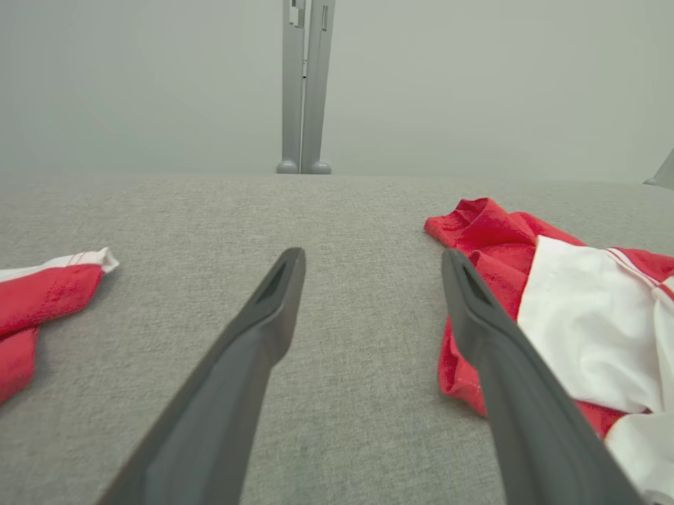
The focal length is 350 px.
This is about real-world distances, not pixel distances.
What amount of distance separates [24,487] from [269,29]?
0.572 metres

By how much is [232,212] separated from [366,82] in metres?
0.426

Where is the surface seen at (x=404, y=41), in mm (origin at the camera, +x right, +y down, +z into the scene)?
(113, -356, 550)

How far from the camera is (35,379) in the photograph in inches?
6.40

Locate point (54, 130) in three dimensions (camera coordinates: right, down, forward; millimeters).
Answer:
(-446, -194, 548)

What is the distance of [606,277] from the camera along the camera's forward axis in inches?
7.47

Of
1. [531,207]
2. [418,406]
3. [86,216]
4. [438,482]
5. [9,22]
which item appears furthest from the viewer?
[9,22]

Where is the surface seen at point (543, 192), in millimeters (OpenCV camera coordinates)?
(249, -73, 390)

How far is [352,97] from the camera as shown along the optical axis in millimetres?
597

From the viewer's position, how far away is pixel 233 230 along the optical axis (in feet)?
0.859

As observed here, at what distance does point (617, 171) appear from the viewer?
84.1 cm

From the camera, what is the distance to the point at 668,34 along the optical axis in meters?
0.616

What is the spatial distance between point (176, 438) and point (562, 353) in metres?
0.182

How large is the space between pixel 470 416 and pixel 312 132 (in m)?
0.564

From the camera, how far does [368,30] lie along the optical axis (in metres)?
0.532

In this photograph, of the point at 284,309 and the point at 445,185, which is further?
the point at 445,185

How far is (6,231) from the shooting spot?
0.803ft

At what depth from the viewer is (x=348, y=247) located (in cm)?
25.6

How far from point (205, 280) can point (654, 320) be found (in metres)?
0.261

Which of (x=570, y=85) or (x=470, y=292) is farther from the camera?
(x=570, y=85)

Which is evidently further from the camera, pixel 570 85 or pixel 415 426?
pixel 570 85

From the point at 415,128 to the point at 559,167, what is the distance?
0.417m

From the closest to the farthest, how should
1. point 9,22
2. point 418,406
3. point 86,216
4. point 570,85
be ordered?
point 418,406
point 86,216
point 9,22
point 570,85
